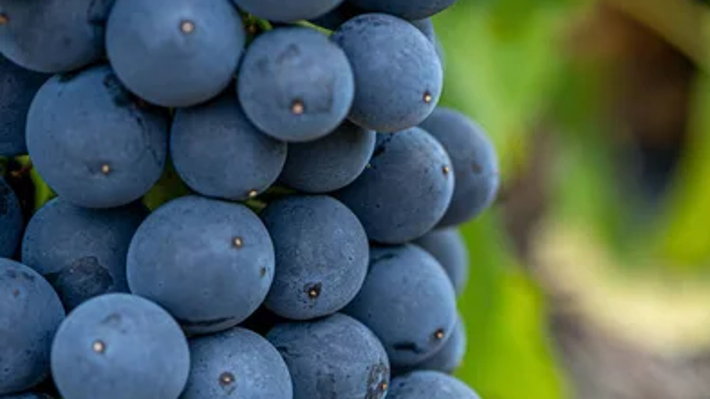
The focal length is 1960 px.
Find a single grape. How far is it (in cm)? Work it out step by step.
Location: (203, 262)
Edges: (132, 242), (273, 278)
Size in pixels = sqrt((273 - 132)**2 + (278 - 242)**2) = 146 px
True size ~ 1.4 cm
Depth = focal length * true size / size in pixels = 1960 * 1.4 / 146 = 18.8 cm
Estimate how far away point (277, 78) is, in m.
0.18
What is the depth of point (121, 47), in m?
0.18
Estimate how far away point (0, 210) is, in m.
0.20
